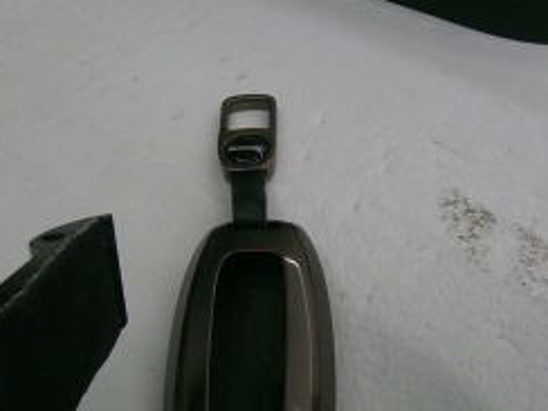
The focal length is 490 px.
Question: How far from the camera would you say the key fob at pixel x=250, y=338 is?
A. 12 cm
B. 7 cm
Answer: A

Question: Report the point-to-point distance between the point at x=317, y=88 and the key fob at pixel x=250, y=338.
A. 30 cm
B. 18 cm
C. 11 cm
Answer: C

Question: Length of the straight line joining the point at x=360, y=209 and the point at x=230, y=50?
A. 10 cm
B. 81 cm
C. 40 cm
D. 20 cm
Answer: A

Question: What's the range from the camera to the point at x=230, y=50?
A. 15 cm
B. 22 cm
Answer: B

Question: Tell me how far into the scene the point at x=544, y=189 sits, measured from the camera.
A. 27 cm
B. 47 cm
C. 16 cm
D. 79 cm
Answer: C

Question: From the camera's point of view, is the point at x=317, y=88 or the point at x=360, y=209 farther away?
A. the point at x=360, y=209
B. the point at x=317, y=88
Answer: B

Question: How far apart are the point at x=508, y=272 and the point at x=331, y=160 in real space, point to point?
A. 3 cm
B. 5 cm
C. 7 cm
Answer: C

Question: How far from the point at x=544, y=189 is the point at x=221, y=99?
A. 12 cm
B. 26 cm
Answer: A

